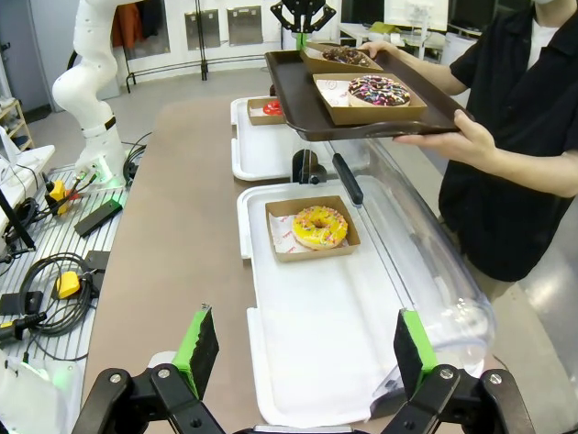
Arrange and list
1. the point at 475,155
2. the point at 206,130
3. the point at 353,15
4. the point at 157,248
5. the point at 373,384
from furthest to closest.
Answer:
the point at 353,15 > the point at 206,130 > the point at 157,248 > the point at 475,155 > the point at 373,384

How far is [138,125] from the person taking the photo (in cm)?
292.0

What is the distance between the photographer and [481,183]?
611 mm

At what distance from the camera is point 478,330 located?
0.898ft

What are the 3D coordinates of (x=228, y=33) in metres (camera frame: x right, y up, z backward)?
(-0.773, 2.368, -3.801)

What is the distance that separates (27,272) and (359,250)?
0.802 metres

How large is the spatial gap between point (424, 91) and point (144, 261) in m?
0.589

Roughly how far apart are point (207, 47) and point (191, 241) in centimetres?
407.3

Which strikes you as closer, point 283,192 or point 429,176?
point 283,192

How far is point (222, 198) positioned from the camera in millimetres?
680

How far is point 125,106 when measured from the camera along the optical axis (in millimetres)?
3335

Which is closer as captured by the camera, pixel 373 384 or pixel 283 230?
pixel 373 384

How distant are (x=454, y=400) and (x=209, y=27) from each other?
451.7cm

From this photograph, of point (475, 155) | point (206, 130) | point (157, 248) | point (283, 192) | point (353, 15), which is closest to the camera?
point (475, 155)

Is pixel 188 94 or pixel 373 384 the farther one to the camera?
pixel 188 94

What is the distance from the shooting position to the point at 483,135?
39.7 centimetres

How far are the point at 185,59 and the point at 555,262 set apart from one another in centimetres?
451.7

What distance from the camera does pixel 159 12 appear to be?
340.1cm

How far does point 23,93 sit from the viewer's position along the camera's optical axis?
3.404 metres

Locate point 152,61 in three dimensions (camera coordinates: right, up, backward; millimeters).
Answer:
(-1804, 2065, -3836)

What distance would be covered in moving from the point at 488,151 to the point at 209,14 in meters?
4.218

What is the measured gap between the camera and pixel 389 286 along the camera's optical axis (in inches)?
19.60

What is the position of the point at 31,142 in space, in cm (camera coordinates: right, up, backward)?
(-273.8, 80.8, -272.4)
